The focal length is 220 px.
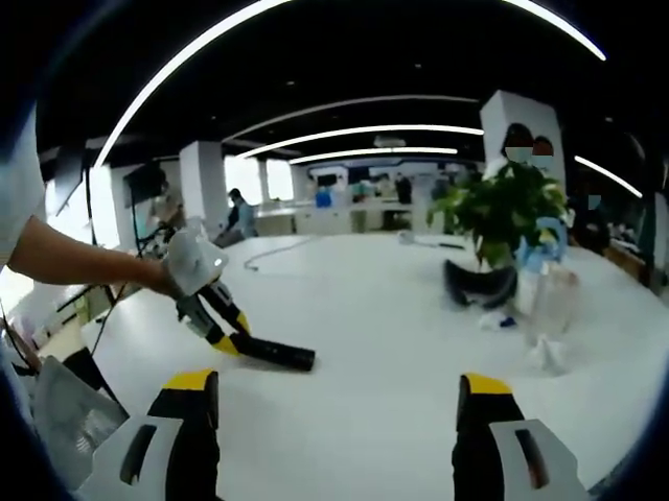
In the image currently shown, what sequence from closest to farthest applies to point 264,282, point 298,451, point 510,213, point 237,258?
point 298,451 < point 510,213 < point 264,282 < point 237,258

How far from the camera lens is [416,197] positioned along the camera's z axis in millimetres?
3115

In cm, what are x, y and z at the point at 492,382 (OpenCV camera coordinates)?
(7.5, 5.4, 7.6)

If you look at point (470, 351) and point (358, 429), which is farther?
point (470, 351)

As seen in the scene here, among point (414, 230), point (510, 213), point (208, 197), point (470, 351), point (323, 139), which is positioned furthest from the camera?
point (323, 139)

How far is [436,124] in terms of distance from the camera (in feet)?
11.793

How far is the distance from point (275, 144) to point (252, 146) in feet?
1.812

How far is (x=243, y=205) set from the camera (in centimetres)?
244.8

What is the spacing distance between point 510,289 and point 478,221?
168 mm

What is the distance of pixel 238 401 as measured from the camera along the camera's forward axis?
24.3 cm

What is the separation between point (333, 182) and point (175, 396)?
509.4 centimetres

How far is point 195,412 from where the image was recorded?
0.197ft

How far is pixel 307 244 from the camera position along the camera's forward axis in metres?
1.043

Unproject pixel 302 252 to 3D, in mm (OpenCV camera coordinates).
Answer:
(-143, -73, 926)

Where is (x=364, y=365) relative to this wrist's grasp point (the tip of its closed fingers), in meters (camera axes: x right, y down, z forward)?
(0.030, 0.087, 0.176)

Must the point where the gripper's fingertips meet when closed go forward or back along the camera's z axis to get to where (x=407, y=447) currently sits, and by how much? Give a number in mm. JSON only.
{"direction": "forward", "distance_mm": 42}

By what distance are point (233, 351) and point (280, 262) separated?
0.543 m

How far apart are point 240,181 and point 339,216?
3.112 m

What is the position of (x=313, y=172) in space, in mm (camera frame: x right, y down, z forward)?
(-560, -2316, 4912)

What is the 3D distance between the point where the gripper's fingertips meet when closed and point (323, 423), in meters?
0.155

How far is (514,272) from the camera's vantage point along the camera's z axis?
34.4cm

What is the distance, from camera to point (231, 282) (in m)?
0.669

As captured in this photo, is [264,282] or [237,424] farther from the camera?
[264,282]

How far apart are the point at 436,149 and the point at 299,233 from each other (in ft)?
11.927

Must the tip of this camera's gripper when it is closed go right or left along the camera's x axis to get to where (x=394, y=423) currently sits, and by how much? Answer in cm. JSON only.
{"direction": "right", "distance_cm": 5.6}

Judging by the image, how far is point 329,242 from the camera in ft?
3.415

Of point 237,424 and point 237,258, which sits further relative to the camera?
point 237,258
